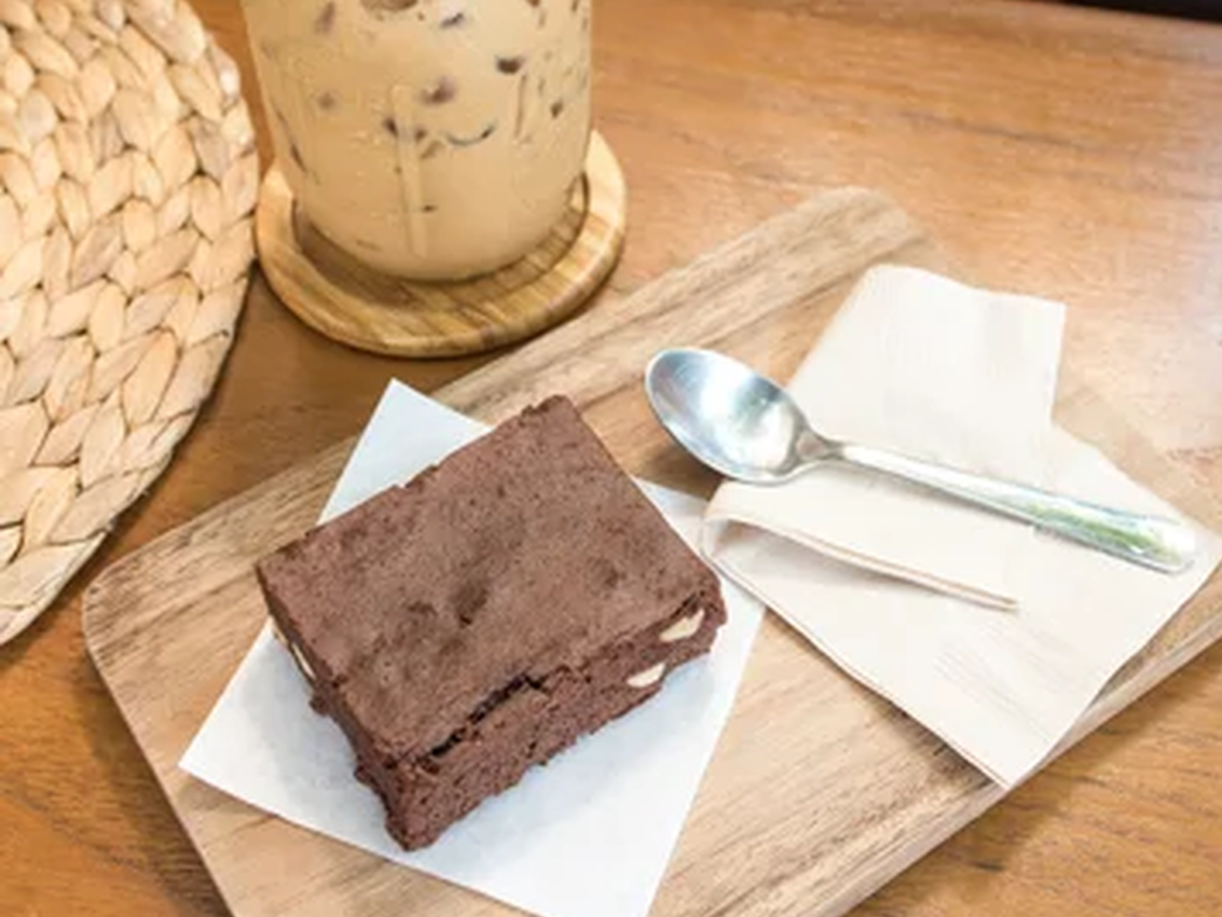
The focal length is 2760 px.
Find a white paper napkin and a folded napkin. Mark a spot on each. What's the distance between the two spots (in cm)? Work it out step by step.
White paper napkin: at (533, 825), depth ≈ 61.8 cm
Folded napkin: at (921, 626), depth ≈ 64.9 cm
Gap in the image plane ≈ 9.8 cm
Depth gap = 64.9 - 61.8 = 3.1 cm
Total distance = √(gap in the image plane² + depth gap²) = √(9.8² + 3.1²) = 10.3 cm
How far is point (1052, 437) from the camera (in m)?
0.687
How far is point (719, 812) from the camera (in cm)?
62.3
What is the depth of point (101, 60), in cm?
76.9
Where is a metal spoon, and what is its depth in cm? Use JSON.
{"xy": [791, 444], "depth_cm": 68.0}
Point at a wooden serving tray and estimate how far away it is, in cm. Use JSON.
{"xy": [767, 801], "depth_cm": 62.5}
